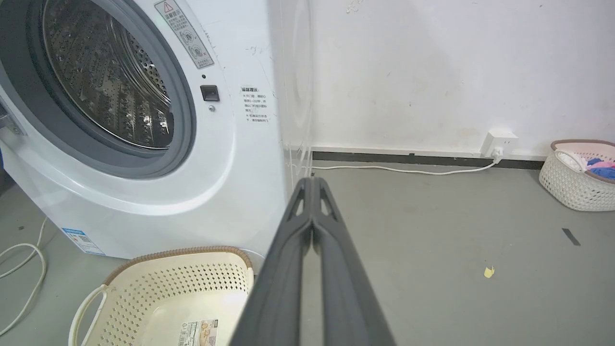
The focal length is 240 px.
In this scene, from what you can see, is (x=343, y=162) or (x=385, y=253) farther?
(x=343, y=162)

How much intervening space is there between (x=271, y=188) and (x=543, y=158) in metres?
1.115

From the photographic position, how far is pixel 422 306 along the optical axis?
1.776 feet

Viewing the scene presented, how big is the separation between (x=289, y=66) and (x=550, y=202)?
1.026 metres

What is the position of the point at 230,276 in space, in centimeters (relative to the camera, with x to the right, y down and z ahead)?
(-17.7, 25.0, 54.0)

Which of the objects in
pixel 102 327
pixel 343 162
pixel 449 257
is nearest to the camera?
pixel 102 327

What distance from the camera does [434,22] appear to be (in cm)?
67.5

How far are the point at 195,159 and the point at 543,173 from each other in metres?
1.178

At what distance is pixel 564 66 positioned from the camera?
702 millimetres

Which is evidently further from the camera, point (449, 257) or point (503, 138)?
point (503, 138)

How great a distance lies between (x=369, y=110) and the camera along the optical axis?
848 millimetres

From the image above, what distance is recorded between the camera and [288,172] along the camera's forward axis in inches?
15.53

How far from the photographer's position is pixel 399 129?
0.873m

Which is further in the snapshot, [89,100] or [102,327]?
[89,100]

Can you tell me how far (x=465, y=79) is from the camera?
0.754m

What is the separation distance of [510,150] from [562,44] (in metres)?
0.367

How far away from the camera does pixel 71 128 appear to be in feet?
1.450

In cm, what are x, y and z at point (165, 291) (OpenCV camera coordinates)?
(-33.4, 29.0, 54.1)

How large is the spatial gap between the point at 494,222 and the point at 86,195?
110.0 cm

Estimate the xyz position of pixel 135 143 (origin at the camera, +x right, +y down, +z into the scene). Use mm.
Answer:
(-383, -57, 514)

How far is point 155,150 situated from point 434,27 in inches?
32.35

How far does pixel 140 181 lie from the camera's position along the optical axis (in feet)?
1.484

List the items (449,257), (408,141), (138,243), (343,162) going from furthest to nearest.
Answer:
(343,162) → (408,141) → (449,257) → (138,243)
